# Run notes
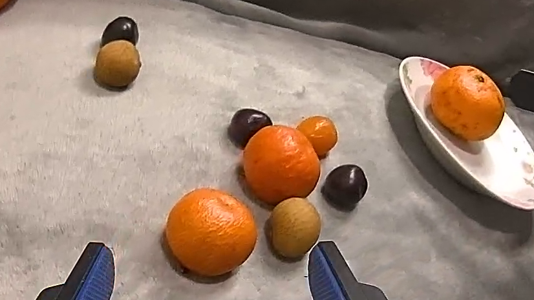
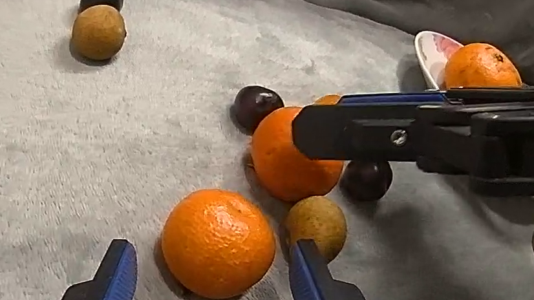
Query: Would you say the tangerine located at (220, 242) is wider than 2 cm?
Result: yes
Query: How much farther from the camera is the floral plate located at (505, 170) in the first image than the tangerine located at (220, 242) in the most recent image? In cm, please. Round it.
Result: 18
